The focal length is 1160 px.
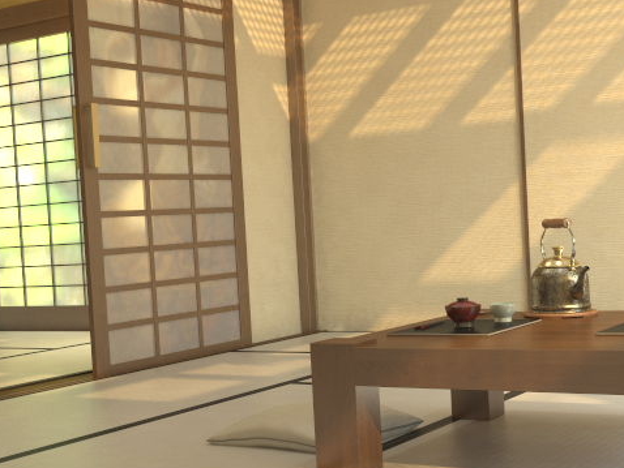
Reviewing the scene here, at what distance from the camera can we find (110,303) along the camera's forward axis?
5.48 metres

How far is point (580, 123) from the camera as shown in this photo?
6324mm

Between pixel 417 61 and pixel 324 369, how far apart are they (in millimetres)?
4063

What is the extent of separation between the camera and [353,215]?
706cm

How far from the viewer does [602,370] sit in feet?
8.73

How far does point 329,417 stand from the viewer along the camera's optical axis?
3.03 m

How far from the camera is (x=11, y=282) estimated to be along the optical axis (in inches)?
337

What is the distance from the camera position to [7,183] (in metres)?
8.53

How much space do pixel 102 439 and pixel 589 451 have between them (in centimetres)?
152

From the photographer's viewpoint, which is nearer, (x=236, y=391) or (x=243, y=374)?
(x=236, y=391)

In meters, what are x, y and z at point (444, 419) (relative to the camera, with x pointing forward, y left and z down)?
(3.81, -0.43, 0.61)

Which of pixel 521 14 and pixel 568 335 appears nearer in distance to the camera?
pixel 568 335

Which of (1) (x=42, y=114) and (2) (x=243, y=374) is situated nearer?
(2) (x=243, y=374)

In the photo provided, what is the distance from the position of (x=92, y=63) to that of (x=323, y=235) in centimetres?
221

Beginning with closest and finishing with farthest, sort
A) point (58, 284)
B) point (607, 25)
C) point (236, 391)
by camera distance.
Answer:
point (236, 391) < point (607, 25) < point (58, 284)

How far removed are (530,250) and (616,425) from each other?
2.98 metres

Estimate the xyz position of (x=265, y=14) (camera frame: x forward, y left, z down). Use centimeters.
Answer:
(697, 28, -130)

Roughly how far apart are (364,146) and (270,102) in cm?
62

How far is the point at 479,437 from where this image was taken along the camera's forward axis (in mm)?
3465

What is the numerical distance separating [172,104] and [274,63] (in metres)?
1.23

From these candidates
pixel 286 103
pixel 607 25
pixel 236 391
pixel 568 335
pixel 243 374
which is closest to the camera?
pixel 568 335

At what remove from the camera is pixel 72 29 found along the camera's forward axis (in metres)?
5.35

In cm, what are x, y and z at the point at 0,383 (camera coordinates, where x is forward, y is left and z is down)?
(530, 146, 70)
